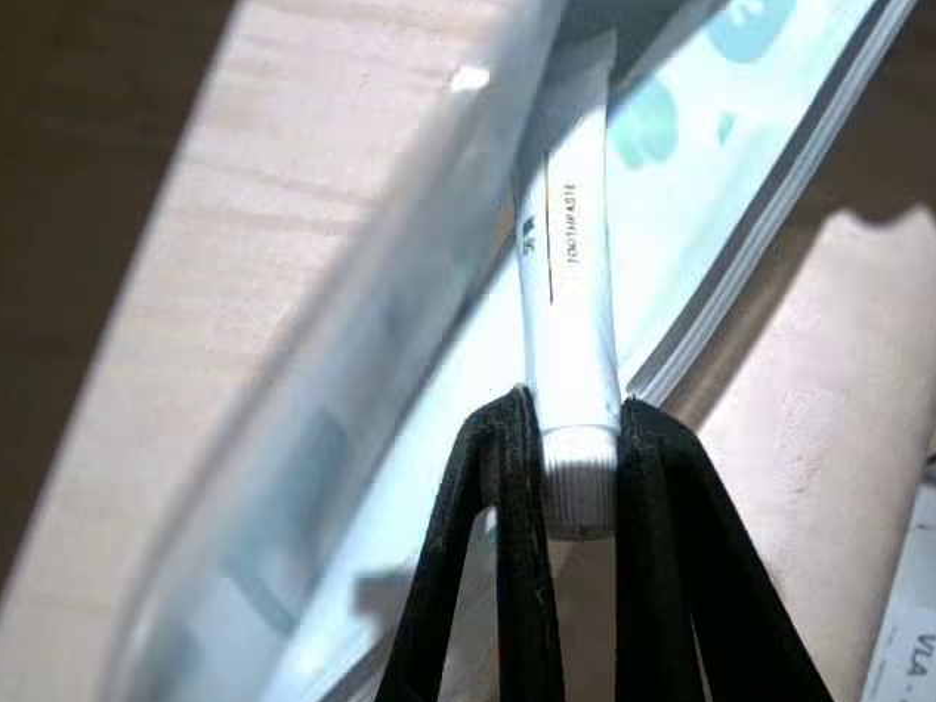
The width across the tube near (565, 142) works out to 1.2 cm.
